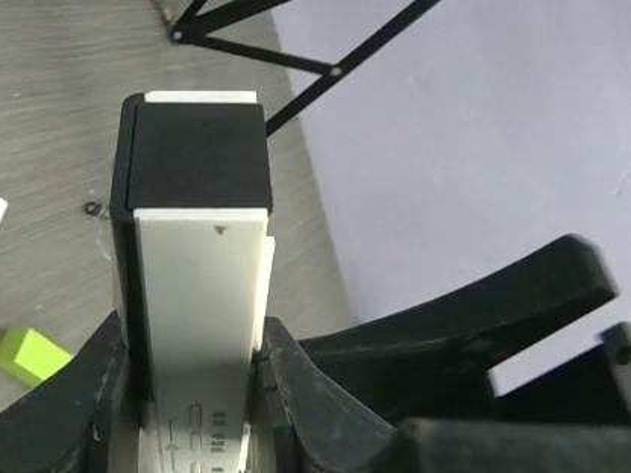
Query: Which object lies further away from the lens, the spot at (94, 141) or the spot at (489, 167)?
Result: The spot at (489, 167).
Query: If you stretched a string from the spot at (384, 91) straight to the spot at (622, 125), how long would it be?
Result: 9.7 in.
Query: What's the distance between the spot at (489, 167) and the spot at (558, 381)?
Result: 23.1 in.
Query: Say the depth of the spot at (384, 91).
Result: 31.3 in.
Query: The spot at (276, 223) from the spot at (90, 249), distance?
Result: 11.2 in.
Query: the spot at (558, 381) further than 20 in from cam
Write 1 for yes and 0 for no.
Result: 0
